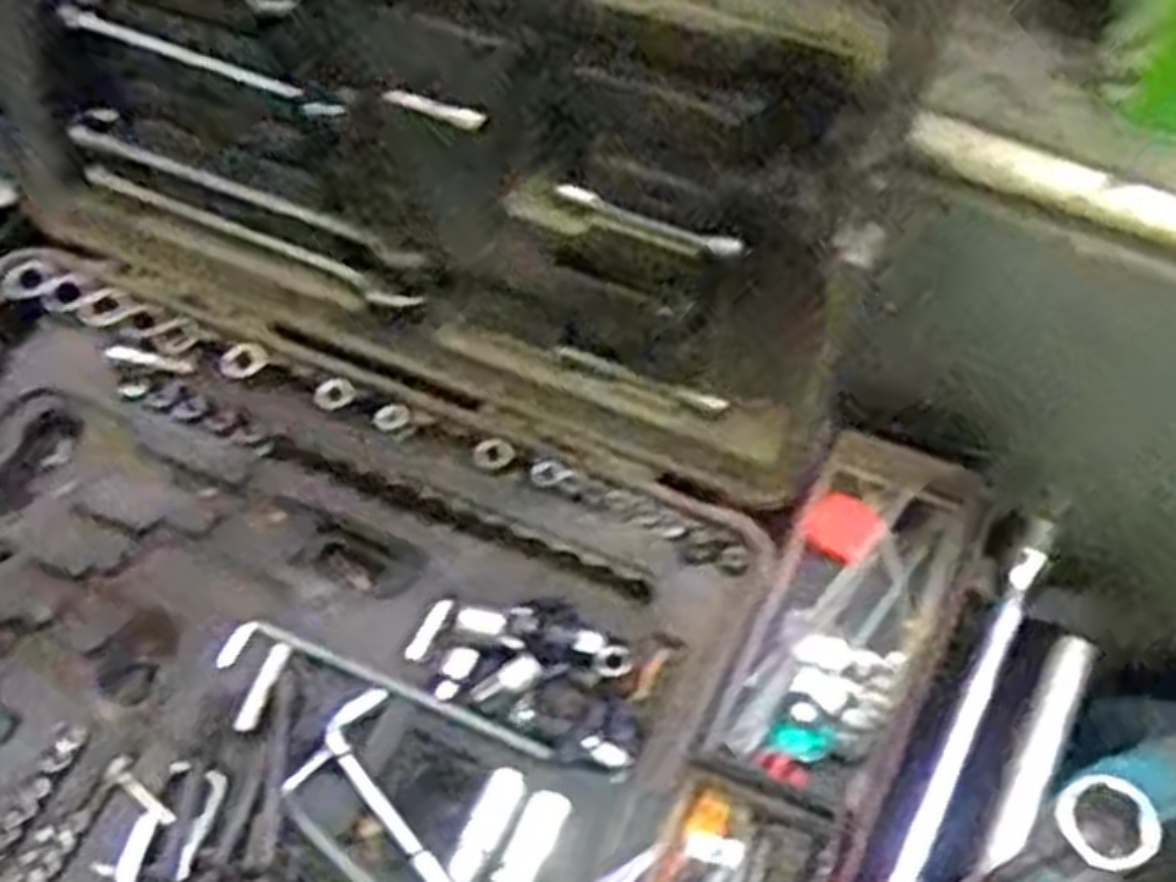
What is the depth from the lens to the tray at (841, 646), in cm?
68.4
